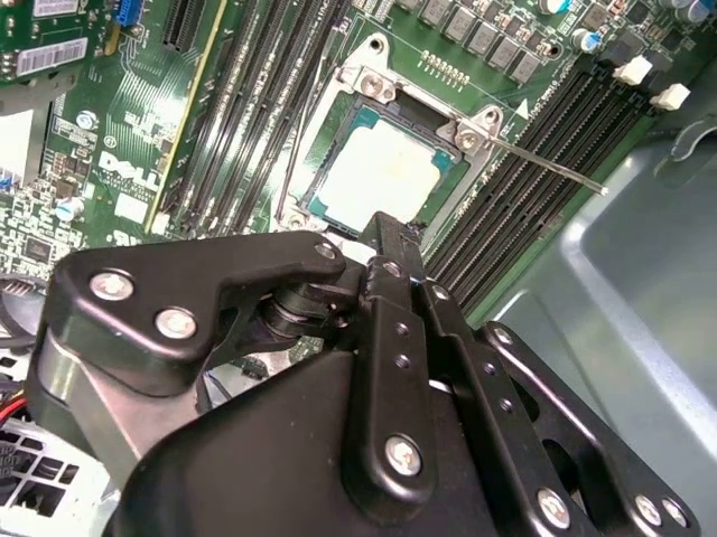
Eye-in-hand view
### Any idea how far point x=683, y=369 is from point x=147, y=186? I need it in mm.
Straight line: 221 mm.

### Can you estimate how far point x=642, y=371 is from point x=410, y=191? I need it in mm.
About 110 mm apart.

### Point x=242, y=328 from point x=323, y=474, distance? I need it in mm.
It's about 47 mm.

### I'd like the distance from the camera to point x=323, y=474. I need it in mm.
61 mm from the camera.

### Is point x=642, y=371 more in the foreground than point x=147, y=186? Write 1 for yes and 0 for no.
1

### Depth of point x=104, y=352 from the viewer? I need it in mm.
Approximately 64 mm.

